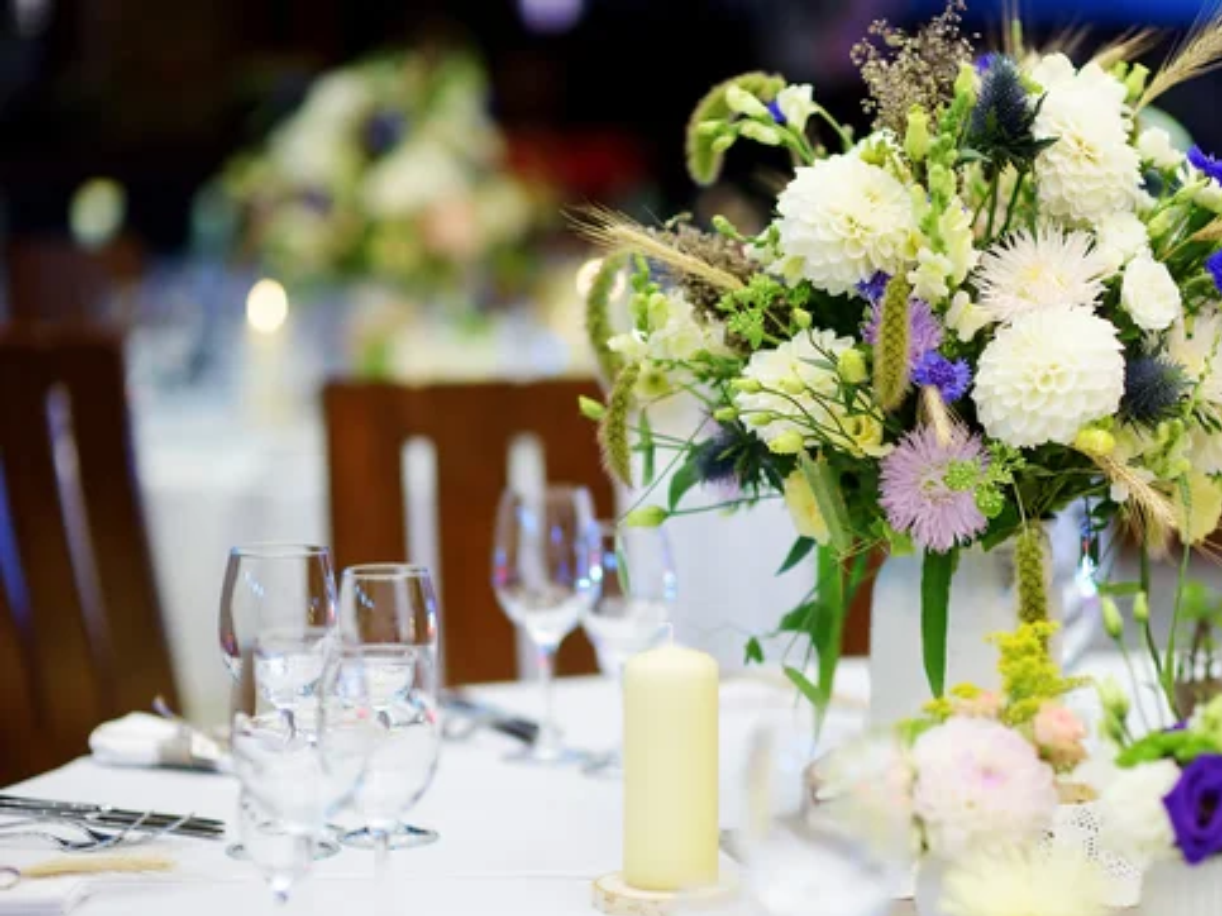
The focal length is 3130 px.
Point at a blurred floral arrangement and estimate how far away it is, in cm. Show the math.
Location: (390, 183)
Edge pixels: (223, 175), (550, 191)
Apparent size = sqrt((550 - 223)^2 + (191 - 175)^2) = 327 px
Real size: about 44.4 cm
Depth = focal length * real size / apparent size = 3130 * 44.4 / 327 = 425.0 cm
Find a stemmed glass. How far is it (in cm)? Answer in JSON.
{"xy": [393, 783], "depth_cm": 182.0}
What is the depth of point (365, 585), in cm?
199.1
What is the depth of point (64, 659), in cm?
353.5
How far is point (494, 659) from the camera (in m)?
3.36
